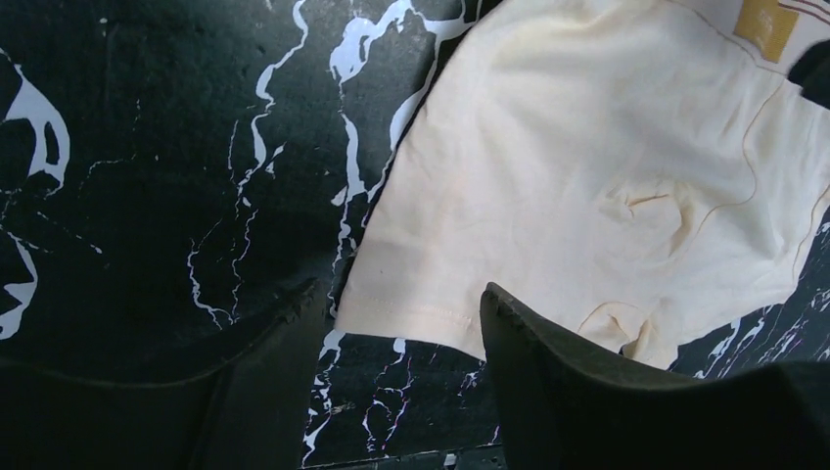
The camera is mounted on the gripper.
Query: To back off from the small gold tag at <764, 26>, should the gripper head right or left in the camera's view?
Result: Left.
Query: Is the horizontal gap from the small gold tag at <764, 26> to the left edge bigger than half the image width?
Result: Yes.
